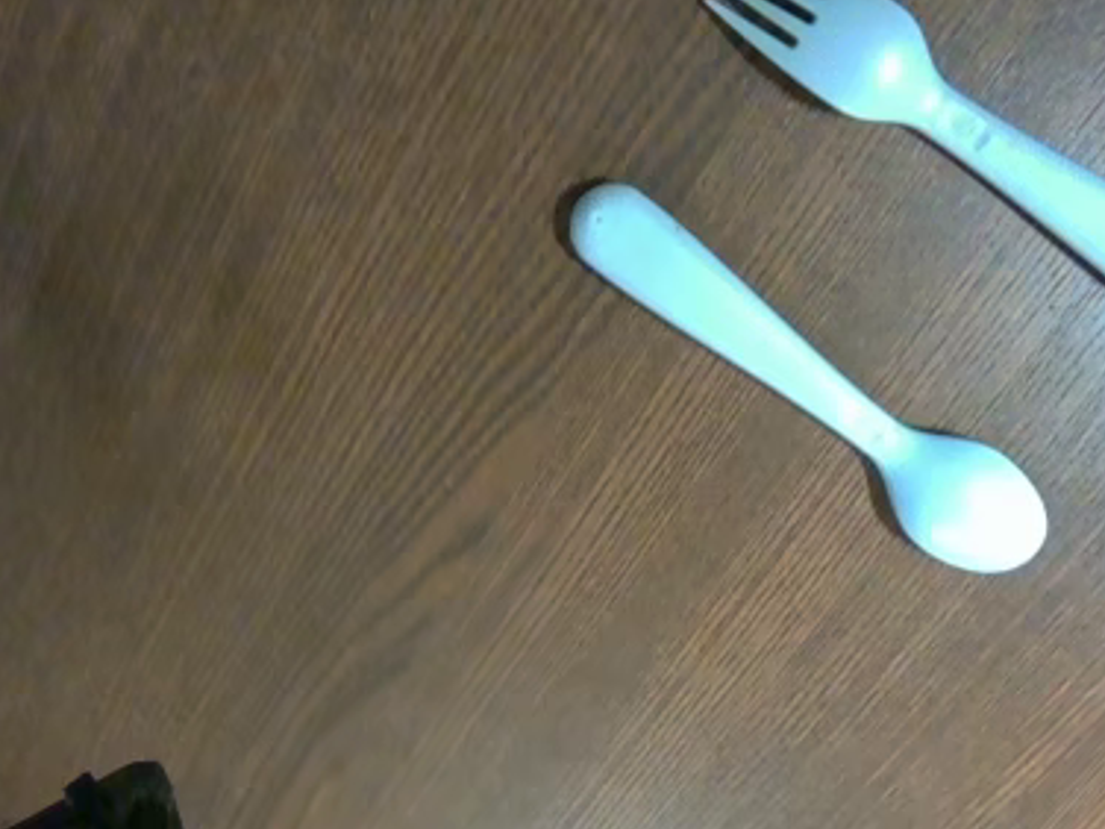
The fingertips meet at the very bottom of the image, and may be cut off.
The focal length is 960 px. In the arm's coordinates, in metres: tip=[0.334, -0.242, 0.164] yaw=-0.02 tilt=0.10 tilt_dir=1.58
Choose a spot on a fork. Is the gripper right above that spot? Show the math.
Fork: pixel (841, 39)
Spot straight below the gripper: (646, 387)
Error right in the image: about 0.044 m
Error up in the image: about 0.085 m
Image right, in the arm's axes = (cos(yaw), sin(yaw)) = (cos(-0.02), sin(-0.02)) = (1.000, -0.020)
Image up, in the arm's axes = (-sin(yaw), cos(yaw)) = (0.020, 1.000)
Move = error right * image right + error up * image up = 0.044 * (1.000, -0.020) + 0.085 * (0.020, 1.000) = (0.046, 0.084) m
Target = tip + move = (0.334, -0.242) + (0.046, 0.084) = (0.380, -0.158) m
Length of the move = sqrt(0.046^2 + 0.084^2) = 0.096 m
Lined up (within 0.02 m)? 0.096 >= 0.02, so no
